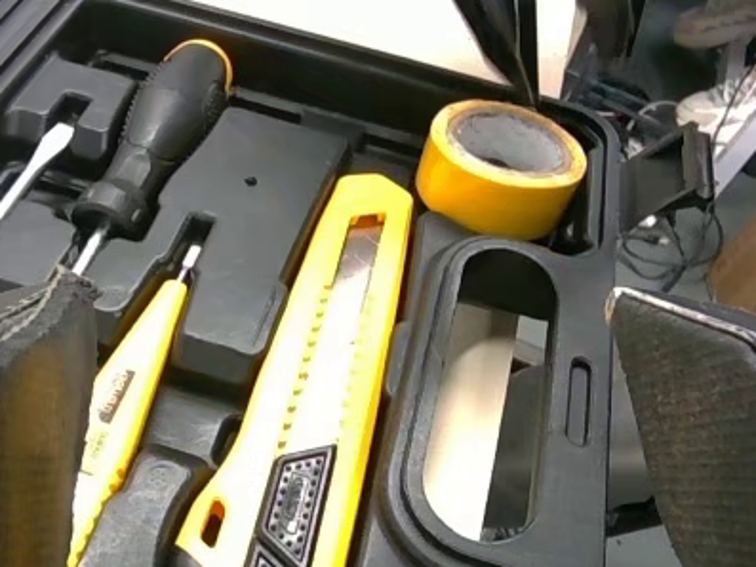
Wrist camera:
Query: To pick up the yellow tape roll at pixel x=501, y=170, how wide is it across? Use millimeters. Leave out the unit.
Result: 43
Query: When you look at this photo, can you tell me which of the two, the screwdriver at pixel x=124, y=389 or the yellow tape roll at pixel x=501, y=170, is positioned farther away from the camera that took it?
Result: yellow tape roll
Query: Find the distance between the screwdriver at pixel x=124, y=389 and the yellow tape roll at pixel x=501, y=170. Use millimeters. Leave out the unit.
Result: 118
